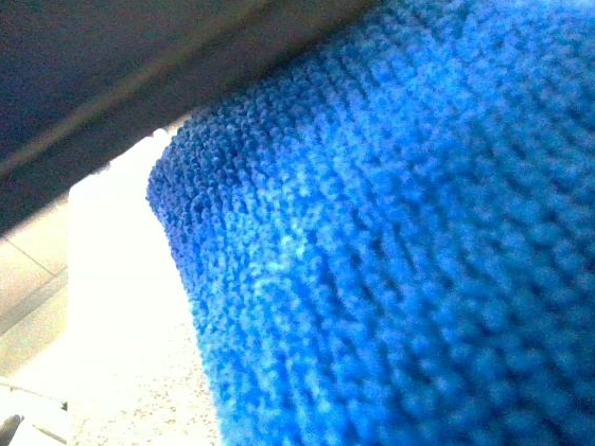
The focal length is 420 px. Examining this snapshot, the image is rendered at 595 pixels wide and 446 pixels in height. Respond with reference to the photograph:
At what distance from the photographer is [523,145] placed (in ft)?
0.20

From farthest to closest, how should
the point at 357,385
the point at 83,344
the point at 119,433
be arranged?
the point at 83,344 → the point at 119,433 → the point at 357,385

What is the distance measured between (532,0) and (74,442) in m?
0.57

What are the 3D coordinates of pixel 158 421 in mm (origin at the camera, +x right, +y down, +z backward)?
(-144, 205, -436)

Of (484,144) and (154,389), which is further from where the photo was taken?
(154,389)

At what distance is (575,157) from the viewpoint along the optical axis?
0.188 ft

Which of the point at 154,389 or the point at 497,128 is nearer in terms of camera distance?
the point at 497,128

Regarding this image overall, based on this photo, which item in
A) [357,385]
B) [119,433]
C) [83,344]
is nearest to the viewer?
[357,385]

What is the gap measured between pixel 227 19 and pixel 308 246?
0.166ft

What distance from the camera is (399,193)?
2.48 inches

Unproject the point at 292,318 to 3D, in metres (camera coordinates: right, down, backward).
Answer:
(-0.001, 0.014, -0.061)

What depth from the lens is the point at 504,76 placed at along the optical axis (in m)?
0.07

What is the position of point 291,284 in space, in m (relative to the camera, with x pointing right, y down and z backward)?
(-0.001, 0.009, -0.064)

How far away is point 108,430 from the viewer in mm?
459

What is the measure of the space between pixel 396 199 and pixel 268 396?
33 millimetres

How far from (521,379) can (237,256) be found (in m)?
0.04

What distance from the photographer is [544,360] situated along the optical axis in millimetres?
48

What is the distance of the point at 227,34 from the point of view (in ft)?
0.28

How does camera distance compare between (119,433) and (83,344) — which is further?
(83,344)

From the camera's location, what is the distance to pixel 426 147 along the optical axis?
0.214ft

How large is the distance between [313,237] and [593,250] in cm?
3.7

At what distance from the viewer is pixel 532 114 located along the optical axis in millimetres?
62
